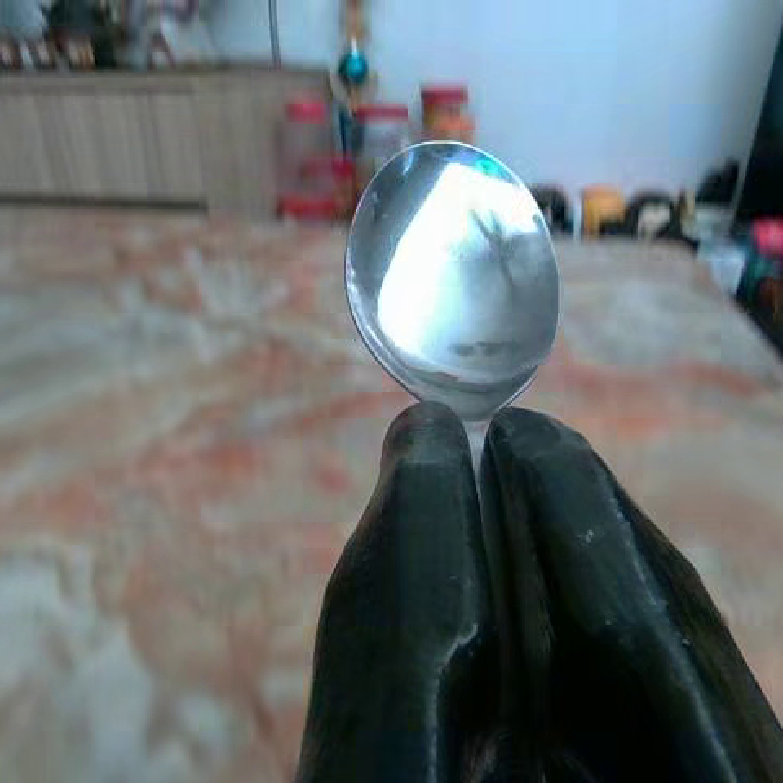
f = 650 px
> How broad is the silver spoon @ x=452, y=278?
To grasp the silver spoon @ x=452, y=278, the gripper must open about 48 millimetres.
